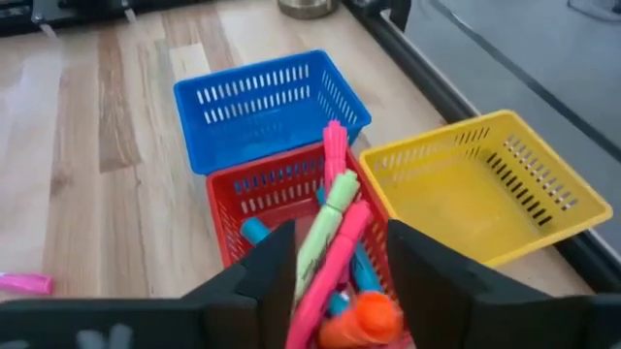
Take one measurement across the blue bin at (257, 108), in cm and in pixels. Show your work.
Actual size ≈ 15.1 cm
Opposite edges: (183, 129), (353, 92)
Size in the image = √((353 - 183)² + (129 - 92)²) = 174 px
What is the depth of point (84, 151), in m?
0.32
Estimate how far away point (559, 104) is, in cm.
161.0
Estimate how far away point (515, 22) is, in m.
2.05
